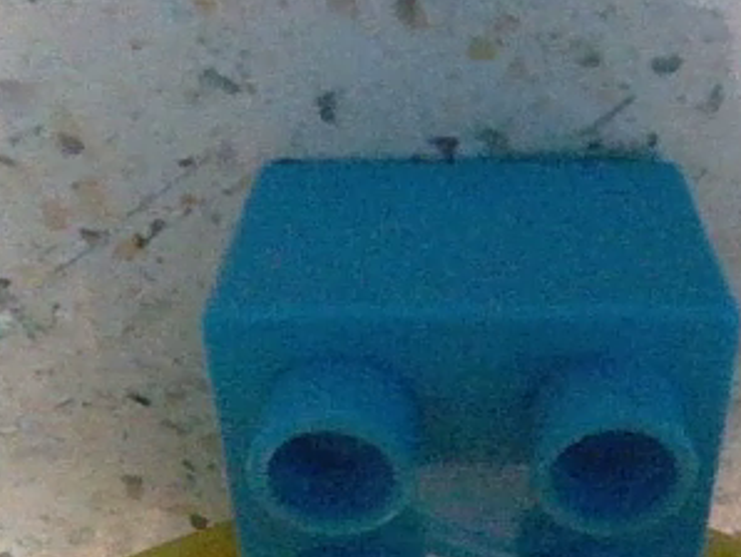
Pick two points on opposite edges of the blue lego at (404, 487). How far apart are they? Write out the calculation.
Real size ≈ 3.2 cm
Endpoints: (232, 487), (709, 487)
Size in pixels = 709 - 232 = 477 px
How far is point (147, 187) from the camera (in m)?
0.073
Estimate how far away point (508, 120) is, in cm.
7.1
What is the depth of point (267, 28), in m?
0.067
